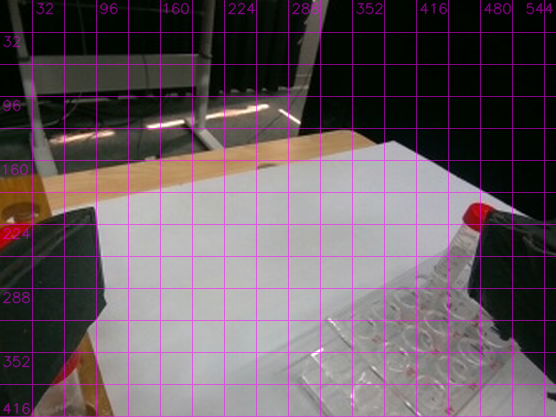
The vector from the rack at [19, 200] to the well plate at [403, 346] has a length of 0.259 m.
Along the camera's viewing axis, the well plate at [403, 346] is 0.224 m out.
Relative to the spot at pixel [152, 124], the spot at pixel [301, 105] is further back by 0.626 m.
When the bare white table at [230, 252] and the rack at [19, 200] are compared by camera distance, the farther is the bare white table.
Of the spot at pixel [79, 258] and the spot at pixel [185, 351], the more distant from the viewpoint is the spot at pixel [185, 351].
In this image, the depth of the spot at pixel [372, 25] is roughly 1.407 m.
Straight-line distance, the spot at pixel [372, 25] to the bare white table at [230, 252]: 1.325 m.
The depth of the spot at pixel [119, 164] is 1.569 m.
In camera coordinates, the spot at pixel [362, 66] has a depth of 1.507 m.
